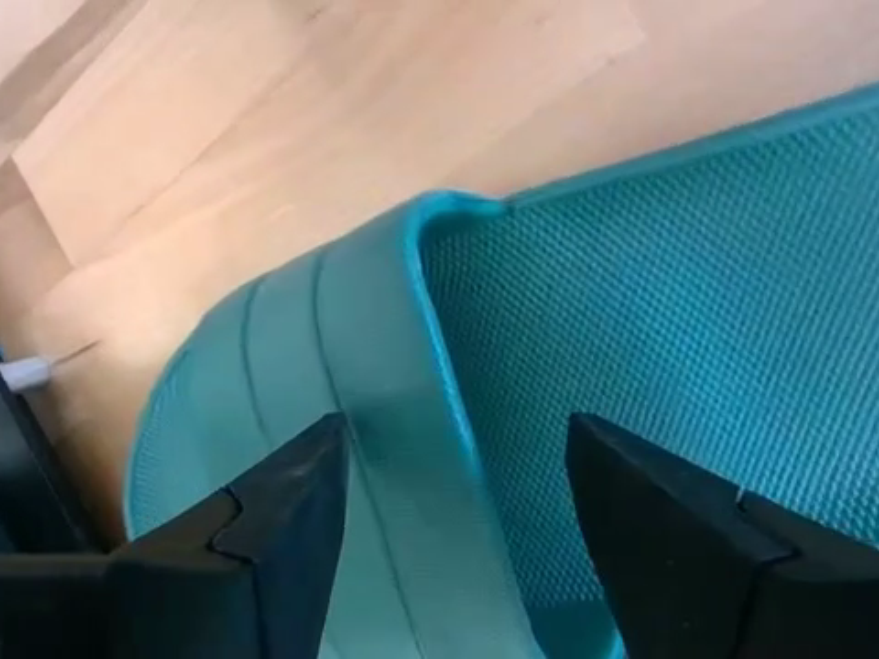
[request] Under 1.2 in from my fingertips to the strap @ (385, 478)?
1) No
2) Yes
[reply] 2
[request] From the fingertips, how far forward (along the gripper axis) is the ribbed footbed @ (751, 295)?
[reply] 0.6 in
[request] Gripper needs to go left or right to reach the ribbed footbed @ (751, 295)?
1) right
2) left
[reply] 1
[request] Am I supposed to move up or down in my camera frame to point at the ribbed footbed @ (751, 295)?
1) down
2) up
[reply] 2
